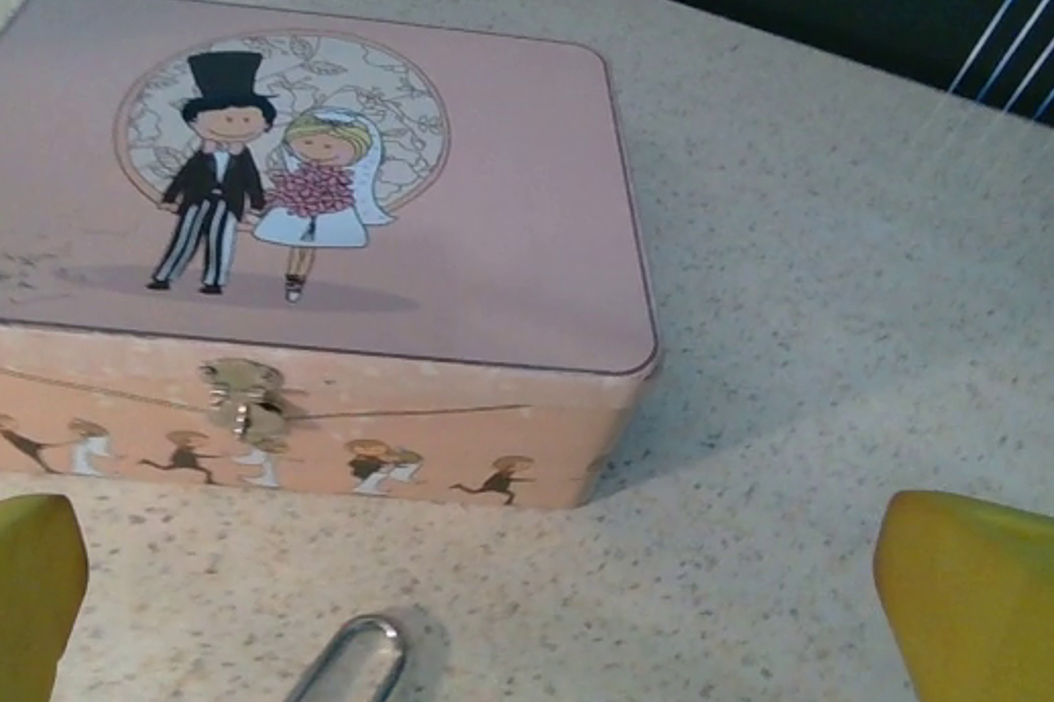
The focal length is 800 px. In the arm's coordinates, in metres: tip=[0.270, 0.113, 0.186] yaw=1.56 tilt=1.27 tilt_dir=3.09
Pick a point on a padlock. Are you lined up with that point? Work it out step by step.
Padlock: at (350, 656)
Where the gripper would land if lowered vertically: below the image
Error right in the image ≈ -0.014 m
Error up in the image ≈ 0.045 m
Image right, in the arm's axes = (cos(yaw), sin(yaw)) = (cos(1.56), sin(1.56)) = (0.011, 1.000)
Image up, in the arm's axes = (-sin(yaw), cos(yaw)) = (-1.000, 0.011)
Move = error right × image right + error up × image up = -0.014 × (0.011, 1.000) + 0.045 × (-1.000, 0.011) = (-0.045, -0.014) m
Target = tip + move = (0.270, 0.113) + (-0.045, -0.014) = (0.225, 0.099) m
Distance to move = √((-0.045)² + (-0.014)²) = 0.047 m
Lined up (within 0.02 m)? 0.047 ≥ 0.02, so no
